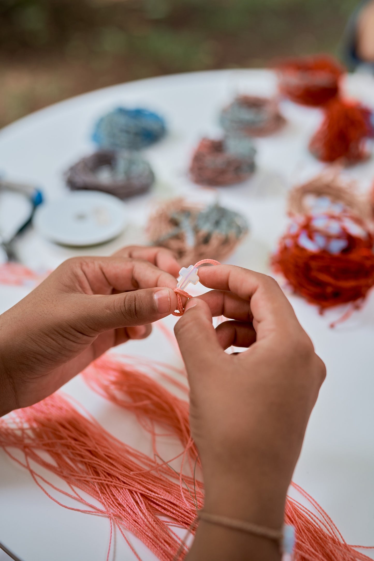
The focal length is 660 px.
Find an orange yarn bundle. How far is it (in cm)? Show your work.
Location: (309, 79)
Edges: (278, 79), (339, 78)
Size in the image = sqrt((339 - 278)^2 + (79 - 78)^2) = 61 px
Actual size ≈ 8.5 cm
Depth = focal length * actual size / size in the image = 660 * 8.5 / 61 = 92.0 cm
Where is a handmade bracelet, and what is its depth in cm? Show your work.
Location: (254, 529)
Edges: (198, 514), (294, 541)
Size in the image = sqrt((294 - 198)^2 + (541 - 514)^2) = 100 px
Actual size ≈ 6.1 cm
Depth = focal length * actual size / size in the image = 660 * 6.1 / 100 = 40.3 cm
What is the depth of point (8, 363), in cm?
48.8
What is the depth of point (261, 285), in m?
0.461
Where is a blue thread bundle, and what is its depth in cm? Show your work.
Location: (128, 129)
Edges: (93, 133), (165, 125)
Size in the image = sqrt((165 - 93)^2 + (133 - 125)^2) = 72 px
Actual size ≈ 8.8 cm
Depth = focal length * actual size / size in the image = 660 * 8.8 / 72 = 80.7 cm
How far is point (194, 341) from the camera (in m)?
0.443
